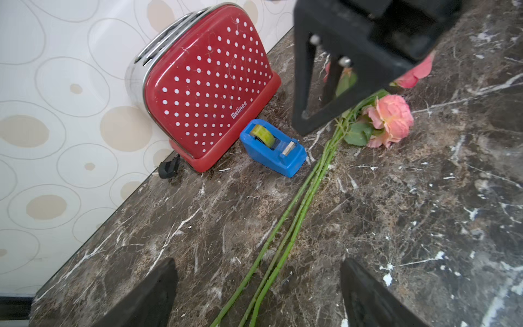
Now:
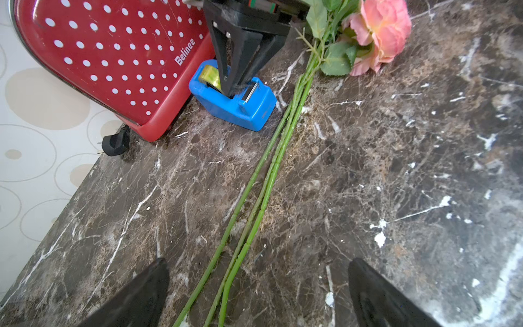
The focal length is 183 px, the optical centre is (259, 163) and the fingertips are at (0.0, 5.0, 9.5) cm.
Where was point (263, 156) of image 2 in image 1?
[295, 198]
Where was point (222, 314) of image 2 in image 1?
[252, 326]
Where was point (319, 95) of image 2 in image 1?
[341, 157]
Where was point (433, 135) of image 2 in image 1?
[430, 202]
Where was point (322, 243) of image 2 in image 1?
[339, 276]
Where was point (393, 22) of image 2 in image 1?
[399, 118]
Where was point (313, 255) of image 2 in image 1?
[332, 286]
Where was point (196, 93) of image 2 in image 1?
[245, 142]
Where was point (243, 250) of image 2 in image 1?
[273, 274]
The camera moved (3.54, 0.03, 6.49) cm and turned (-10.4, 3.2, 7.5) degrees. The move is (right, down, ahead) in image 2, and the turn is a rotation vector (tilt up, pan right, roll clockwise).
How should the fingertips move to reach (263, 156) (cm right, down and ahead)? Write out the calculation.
In image 1: (295, 198)
Lens distortion: small
Without the rotation = (295, 198) rotated by (10.4, -3.2, -7.5) degrees = (286, 160)
Parallax in x = 286 - 263 = 23 px
Pixels from centre = 286 - 259 = 27 px
Depth = (focal length × move right - pixels from centre × move ahead) / parallax = (183 × 3.54 - 27 × 6.49) / 23 = (647.82 - 175.23) / 23 = 472.59 / 23 = 20.5 cm
Right of the camera ≈ 0.5 cm
Down from the camera ≈ -0.6 cm
Offset = (right, down, depth) - fingertips = (0.5, -0.6, 20.5) - (0.0, 5.0, 9.5) = (0.5, -5.6, 11.0) cm
Would closing now pinch that exact spot? no
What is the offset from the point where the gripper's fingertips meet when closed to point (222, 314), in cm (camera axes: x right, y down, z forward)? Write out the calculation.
In image 1: (252, 326)
Lens distortion: small
Without the rotation = (252, 326) rotated by (10.4, -3.2, -7.5) degrees = (260, 275)
Parallax in y = 275 - 314 = -39 px
Pixels from centre = 275 - 163 = 112 px
Depth = (focal length × move down - pixels from centre × move ahead) / parallax = (183 × 0.03 - 112 × 6.49) / (-39) = (5.49 - 726.88) / (-39) = -721.39 / (-39) = 18.5 cm
Right of the camera ≈ -3.7 cm
Down from the camera ≈ 14.3 cm
Offset = (right, down, depth) - fingertips = (-3.7, 14.3, 18.5) - (0.0, 5.0, 9.5) = (-3.7, 9.3, 9.0) cm
Would closing now pinch that exact spot? no
